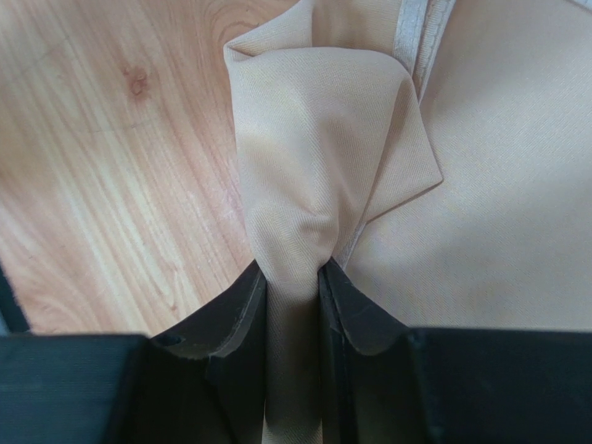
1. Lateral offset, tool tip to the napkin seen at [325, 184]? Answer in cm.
Right: 1.0 centimetres.
